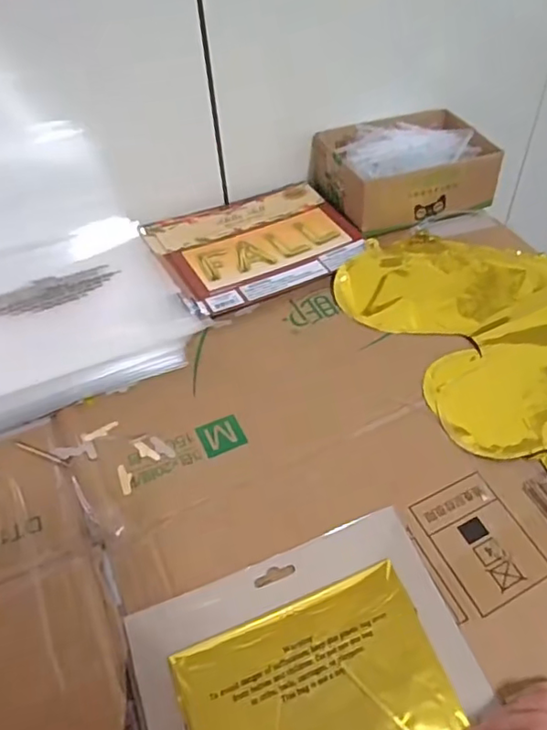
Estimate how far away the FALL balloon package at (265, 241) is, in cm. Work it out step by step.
Edge pixels: (169, 274), (351, 222)
Actual size: about 20.5 cm
Size in the image = sqrt((351 - 169)^2 + (274 - 222)^2) = 189 px
Focal length: about 580 px
Distance = focal length * actual size / size in the image = 580 * 20.5 / 189 = 62.9 cm
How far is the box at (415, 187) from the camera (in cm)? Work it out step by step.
Edge pixels: (313, 188), (504, 153)
Actual size: about 22.8 cm
Size in the image = sqrt((504 - 313)^2 + (188 - 153)^2) = 194 px
Distance = focal length * actual size / size in the image = 580 * 22.8 / 194 = 68.2 cm
